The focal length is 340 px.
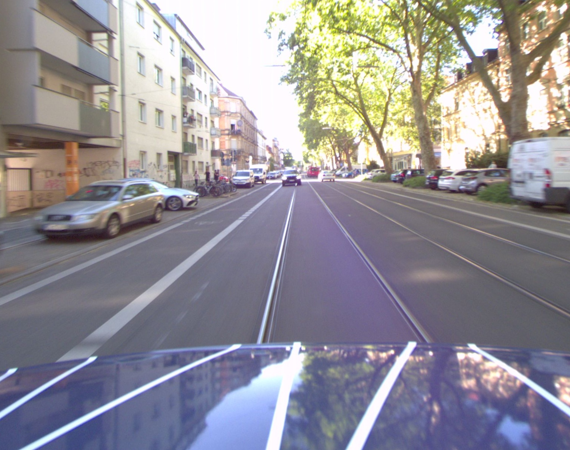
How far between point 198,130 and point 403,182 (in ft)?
72.7

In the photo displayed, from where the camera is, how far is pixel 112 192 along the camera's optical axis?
9.82 metres

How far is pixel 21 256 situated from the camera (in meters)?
8.06

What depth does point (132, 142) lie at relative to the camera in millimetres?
21939

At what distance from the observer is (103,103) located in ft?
61.8

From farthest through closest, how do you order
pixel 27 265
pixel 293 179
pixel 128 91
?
pixel 293 179, pixel 128 91, pixel 27 265

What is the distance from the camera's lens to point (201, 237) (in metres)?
9.39

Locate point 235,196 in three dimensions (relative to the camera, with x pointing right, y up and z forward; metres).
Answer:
(-3.49, 2.12, 24.35)

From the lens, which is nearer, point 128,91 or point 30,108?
point 30,108

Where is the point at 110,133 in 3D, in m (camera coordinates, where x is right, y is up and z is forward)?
(-8.84, 4.71, 17.14)

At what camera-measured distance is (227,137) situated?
6039 cm

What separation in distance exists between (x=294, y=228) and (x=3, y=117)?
38.4 feet

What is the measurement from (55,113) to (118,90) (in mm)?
8143

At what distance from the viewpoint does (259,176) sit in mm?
42390

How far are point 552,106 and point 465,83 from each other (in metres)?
16.6

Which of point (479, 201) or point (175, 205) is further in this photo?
point (479, 201)

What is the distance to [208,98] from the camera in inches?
1576

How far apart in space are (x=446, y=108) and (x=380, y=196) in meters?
35.0

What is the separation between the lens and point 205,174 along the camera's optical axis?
111 ft

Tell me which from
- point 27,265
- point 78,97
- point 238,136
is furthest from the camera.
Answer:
point 238,136

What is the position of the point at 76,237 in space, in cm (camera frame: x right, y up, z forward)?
(-486, -25, 831)

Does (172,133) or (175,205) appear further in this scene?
(172,133)

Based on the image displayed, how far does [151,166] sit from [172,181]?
576cm
